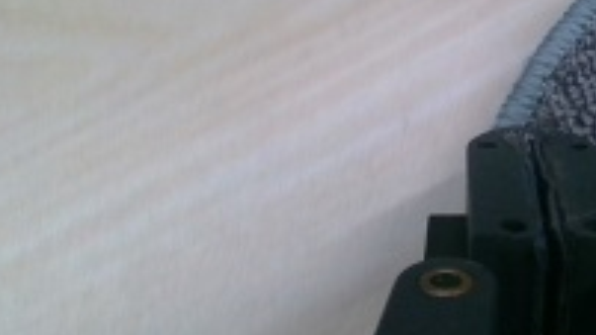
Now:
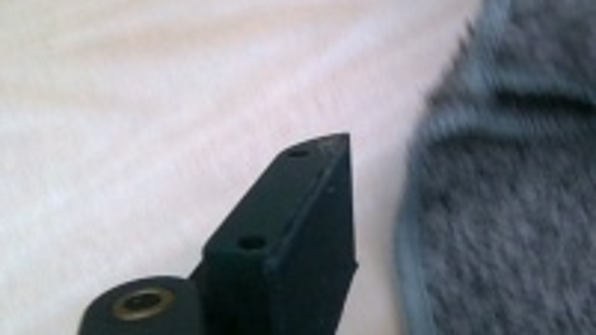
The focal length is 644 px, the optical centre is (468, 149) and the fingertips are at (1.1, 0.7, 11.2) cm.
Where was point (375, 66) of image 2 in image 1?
out of view
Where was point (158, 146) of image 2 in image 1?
[171, 68]
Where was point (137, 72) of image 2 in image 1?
out of view
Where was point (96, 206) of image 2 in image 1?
[103, 127]
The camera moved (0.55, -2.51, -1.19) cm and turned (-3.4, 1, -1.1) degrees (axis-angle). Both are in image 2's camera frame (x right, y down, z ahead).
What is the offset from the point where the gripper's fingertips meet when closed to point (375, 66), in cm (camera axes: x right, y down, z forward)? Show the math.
Match in image 1: out of view, so can't triangulate
Depth ≈ 15.9 cm
Right of the camera = (x - centre x) · depth / focal length = (375 - 468) · 15.9 / 644 = -2.3 cm
Down from the camera = (y - centre y) · depth / focal length = (66 - 149) · 15.9 / 644 = -2.0 cm
Offset = (right, down, depth) - fingertips = (-2.3, -2.0, 15.9) - (1.1, 0.7, 11.2) = (-3.4, -2.7, 4.7) cm
If I closed now, would that point be between the fingertips? no
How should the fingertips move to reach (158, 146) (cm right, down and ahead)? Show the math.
Match in image 1: (171, 68)
Lens distortion: small
Without the rotation = (171, 68) rotated by (3.4, -1, 1.1) degrees = (156, 22)
Disparity in y = 22 - 146 = -124 px
Pixels from centre = 22 - 149 = -127 px
Depth = (focal length · move down - pixels from centre · move ahead) / disparity = (644 · (-2.51) - (-127) · (-1.19)) / (-124) = (-1616.44 - 151.13) / (-124) = -1767.57 / (-124) = 14.3 cm
Right of the camera = (x - centre x) · depth / focal length = (158 - 468) · 14.3 / 644 = -6.9 cm
Down from the camera = (y - centre y) · depth / focal length = (146 - 149) · 14.3 / 644 = -0.1 cm
Offset = (right, down, depth) - fingertips = (-6.9, -0.1, 14.3) - (1.1, 0.7, 11.2) = (-8.0, -0.8, 3.1) cm
If I closed now, would that point be between the fingertips? no
